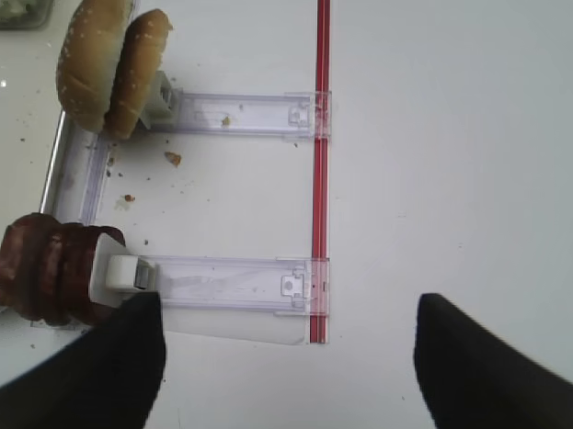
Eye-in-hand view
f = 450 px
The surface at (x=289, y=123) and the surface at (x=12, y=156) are 20.6 cm apart.
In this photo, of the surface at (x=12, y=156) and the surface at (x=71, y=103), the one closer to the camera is the surface at (x=71, y=103).
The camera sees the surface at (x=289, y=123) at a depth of 34.0 cm.
